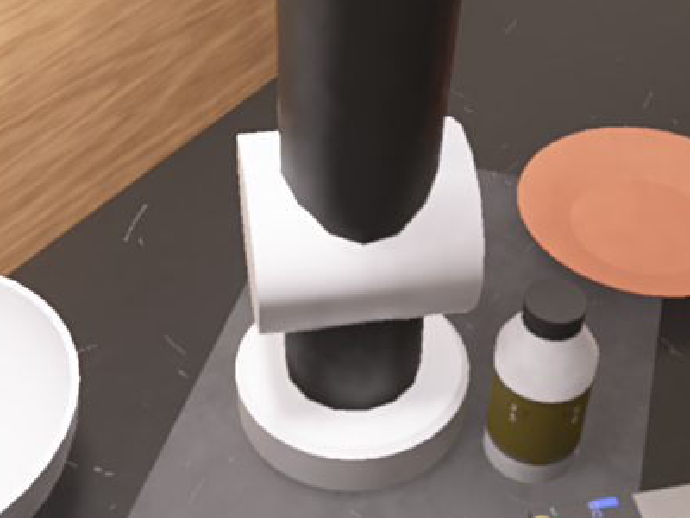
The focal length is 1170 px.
**Camera-to-bottle at column 540, row 384 range?**
55.8cm

**How far from the bottle at column 540, row 384 is the plate at column 647, row 211?**
24.6cm

**Please report the distance between the lens and the plate at column 647, row 211.**
76.1cm

**how far the spot at pixel column 6, row 365 from the spot at pixel column 18, row 472**
5.9cm

**Estimate the distance between the camera and the spot at pixel column 375, row 282.**
52.3cm

**does the spot at pixel column 18, row 472 sit further than 95cm away from the lens**
no

